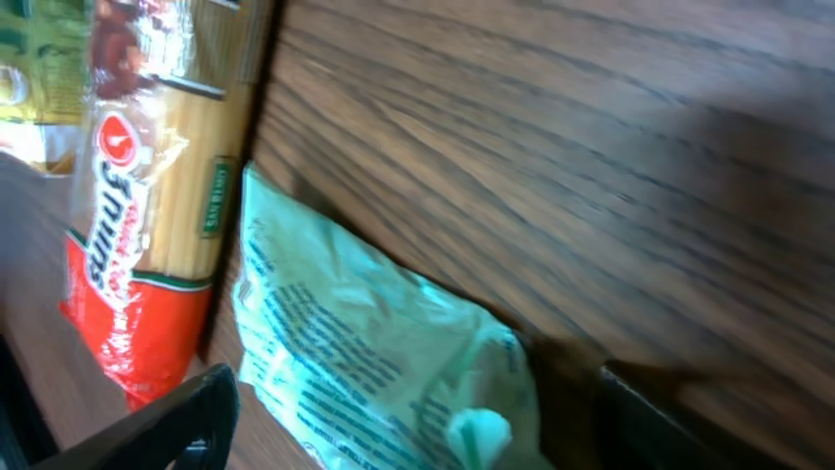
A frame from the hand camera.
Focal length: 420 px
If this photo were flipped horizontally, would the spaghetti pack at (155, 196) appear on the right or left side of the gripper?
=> right
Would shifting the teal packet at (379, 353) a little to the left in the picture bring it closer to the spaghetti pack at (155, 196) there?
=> yes
